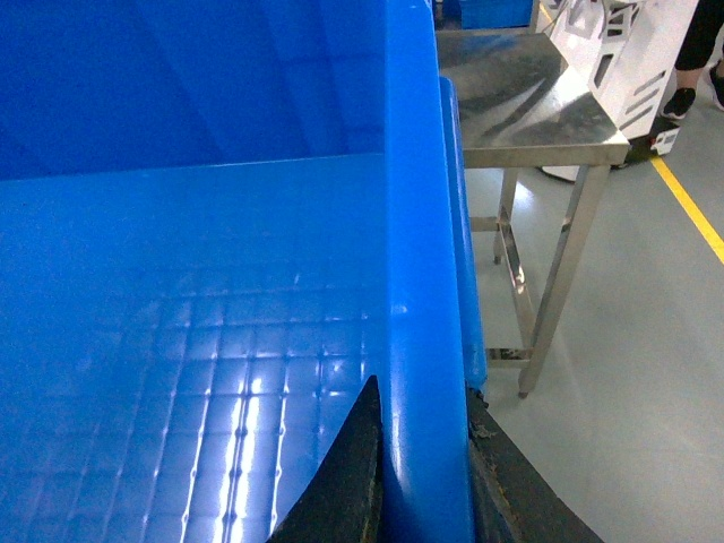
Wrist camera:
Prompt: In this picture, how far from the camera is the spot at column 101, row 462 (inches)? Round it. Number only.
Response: 10

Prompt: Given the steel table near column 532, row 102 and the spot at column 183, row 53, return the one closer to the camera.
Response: spot at column 183, row 53

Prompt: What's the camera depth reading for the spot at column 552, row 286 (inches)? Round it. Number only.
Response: 39

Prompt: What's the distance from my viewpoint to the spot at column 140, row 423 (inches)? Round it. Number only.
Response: 10

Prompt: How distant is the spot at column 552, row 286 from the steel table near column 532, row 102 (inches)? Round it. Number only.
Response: 15

